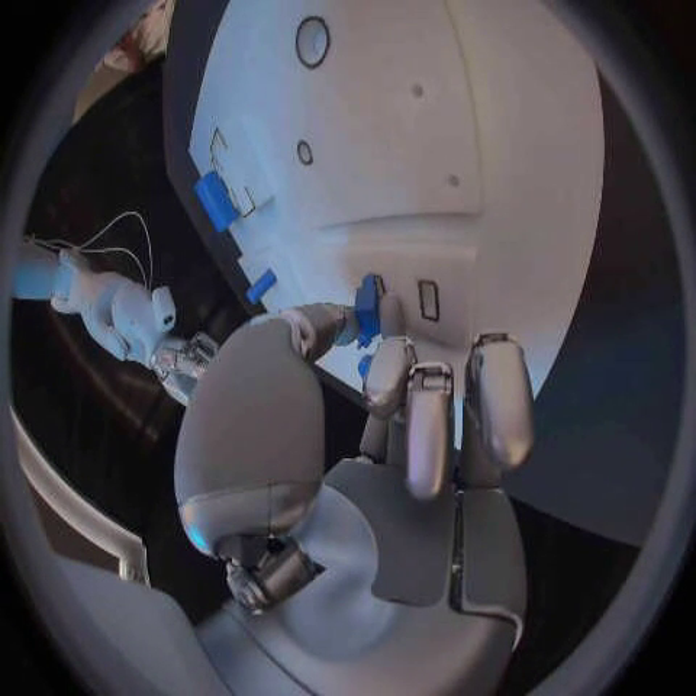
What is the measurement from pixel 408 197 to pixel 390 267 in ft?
0.126

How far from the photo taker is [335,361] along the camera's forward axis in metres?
0.316

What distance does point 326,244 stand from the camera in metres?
0.145

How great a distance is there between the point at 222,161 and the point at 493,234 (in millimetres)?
212

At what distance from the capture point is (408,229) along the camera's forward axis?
0.313ft

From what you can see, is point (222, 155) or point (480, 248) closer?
point (480, 248)

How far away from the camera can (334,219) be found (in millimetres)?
116

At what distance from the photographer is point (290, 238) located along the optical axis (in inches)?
6.78

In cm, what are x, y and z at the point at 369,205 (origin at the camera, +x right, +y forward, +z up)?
(0.9, 9.4, 6.1)

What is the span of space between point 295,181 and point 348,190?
1.89 inches

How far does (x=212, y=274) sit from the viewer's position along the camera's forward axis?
0.553 metres

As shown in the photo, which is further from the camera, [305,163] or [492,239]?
[305,163]

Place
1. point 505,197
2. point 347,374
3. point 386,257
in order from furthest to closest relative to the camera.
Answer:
point 347,374
point 386,257
point 505,197

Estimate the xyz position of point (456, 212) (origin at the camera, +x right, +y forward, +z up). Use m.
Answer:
(0.044, 0.068, 0.045)

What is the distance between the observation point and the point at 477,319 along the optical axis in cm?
9.8

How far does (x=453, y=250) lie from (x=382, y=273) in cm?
4.7

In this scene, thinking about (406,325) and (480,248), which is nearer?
(480,248)

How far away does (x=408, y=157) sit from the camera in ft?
0.217

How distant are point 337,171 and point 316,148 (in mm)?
17

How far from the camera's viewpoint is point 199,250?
19.23 inches

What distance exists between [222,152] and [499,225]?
0.675 ft

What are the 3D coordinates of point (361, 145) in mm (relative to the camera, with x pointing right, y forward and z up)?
(5, 74, 76)

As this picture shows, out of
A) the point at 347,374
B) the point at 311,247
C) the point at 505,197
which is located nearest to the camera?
the point at 505,197
